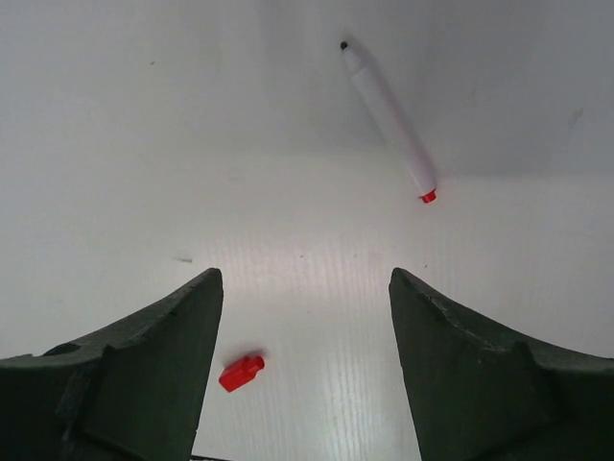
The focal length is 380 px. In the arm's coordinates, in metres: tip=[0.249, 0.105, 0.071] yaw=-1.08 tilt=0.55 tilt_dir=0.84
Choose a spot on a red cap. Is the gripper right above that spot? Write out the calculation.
Red cap: pixel (242, 372)
Going straight down, the gripper lands at: (329, 218)
Offset right in the image ≈ -0.054 m
Offset up in the image ≈ -0.108 m
Image right, in the arm's axes = (cos(yaw), sin(yaw)) = (cos(-1.08), sin(-1.08)) = (0.471, -0.882)
Image up, in the arm's axes = (-sin(yaw), cos(yaw)) = (0.882, 0.471)
Move = offset right * image right + offset up * image up = -0.054 * (0.471, -0.882) + (-0.108) * (0.882, 0.471) = (-0.121, -0.003) m
Target = tip + move = (0.249, 0.105) + (-0.121, -0.003) = (0.128, 0.102) m
Distance to move = sqrt((-0.121)^2 + (-0.003)^2) = 0.121 m
Lined up (within 0.02 m)? 0.121 >= 0.02, so no
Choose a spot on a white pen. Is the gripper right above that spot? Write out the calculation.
White pen: pixel (385, 110)
Going straight down, the gripper lands at: (329, 218)
Offset right in the image ≈ 0.025 m
Offset up in the image ≈ 0.058 m
Image right, in the arm's axes = (cos(yaw), sin(yaw)) = (cos(-1.08), sin(-1.08)) = (0.471, -0.882)
Image up, in the arm's axes = (-sin(yaw), cos(yaw)) = (0.882, 0.471)
Move = offset right * image right + offset up * image up = 0.025 * (0.471, -0.882) + 0.058 * (0.882, 0.471) = (0.063, 0.005) m
Target = tip + move = (0.249, 0.105) + (0.063, 0.005) = (0.312, 0.110) m
Distance to move = sqrt(0.063^2 + 0.005^2) = 0.063 m
Lined up (within 0.02 m)? 0.063 >= 0.02, so no
